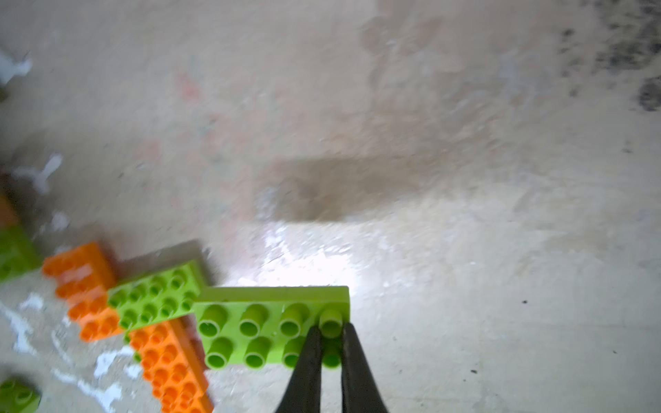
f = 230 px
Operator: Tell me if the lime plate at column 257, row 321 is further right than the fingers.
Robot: no
